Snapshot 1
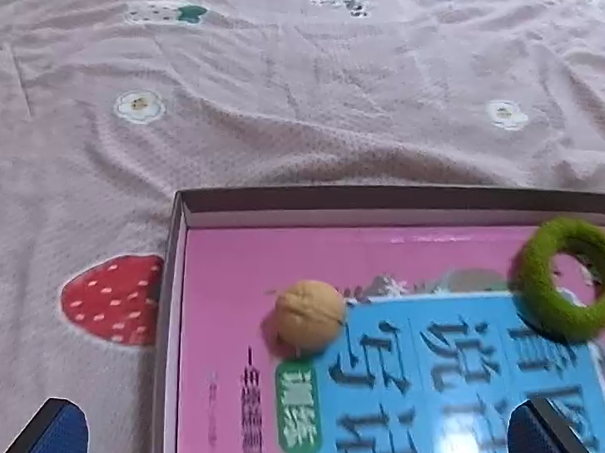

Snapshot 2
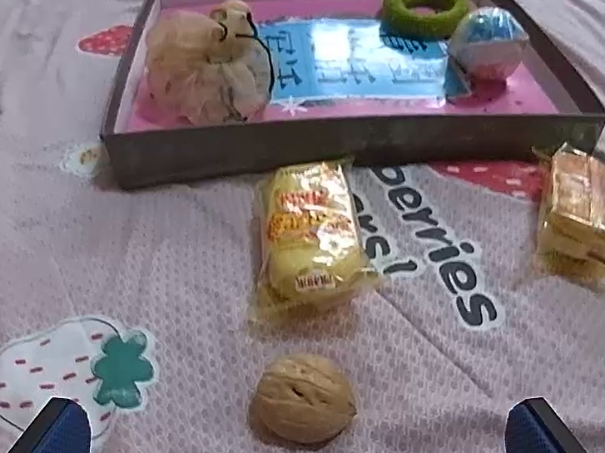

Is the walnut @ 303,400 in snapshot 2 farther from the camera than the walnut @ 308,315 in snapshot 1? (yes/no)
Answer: no
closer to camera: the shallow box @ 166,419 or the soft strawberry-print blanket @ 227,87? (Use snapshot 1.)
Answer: the shallow box
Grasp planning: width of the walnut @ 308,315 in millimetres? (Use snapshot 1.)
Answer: about 33 millimeters
